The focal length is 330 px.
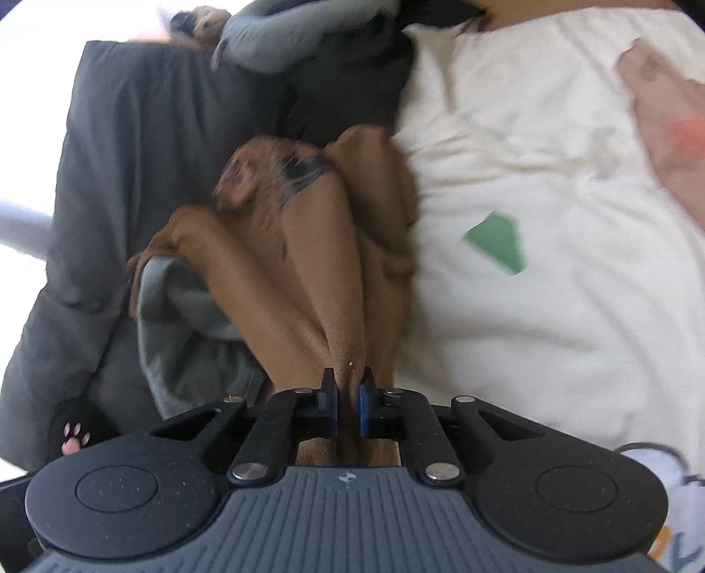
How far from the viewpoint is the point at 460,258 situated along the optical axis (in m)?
0.250

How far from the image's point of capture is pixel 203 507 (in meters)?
0.043

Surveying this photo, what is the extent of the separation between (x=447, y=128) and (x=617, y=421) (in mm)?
284

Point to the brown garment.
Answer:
(304, 282)

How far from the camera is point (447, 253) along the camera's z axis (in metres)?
0.261

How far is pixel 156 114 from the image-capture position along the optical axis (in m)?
0.394

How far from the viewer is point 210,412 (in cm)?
7.9

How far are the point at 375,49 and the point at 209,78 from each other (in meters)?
0.288

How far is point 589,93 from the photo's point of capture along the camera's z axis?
177 millimetres

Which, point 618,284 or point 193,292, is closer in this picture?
point 618,284

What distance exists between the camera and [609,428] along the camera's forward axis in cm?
13.4

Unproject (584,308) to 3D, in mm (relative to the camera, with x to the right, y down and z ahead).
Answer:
(146, 6, 167)

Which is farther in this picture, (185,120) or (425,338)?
(185,120)

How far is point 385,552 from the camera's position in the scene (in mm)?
37

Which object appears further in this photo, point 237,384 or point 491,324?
point 237,384

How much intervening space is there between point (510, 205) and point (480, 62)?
188 mm

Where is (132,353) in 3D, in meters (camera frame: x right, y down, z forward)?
(-0.372, 0.092, 0.464)

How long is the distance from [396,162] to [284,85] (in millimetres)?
255
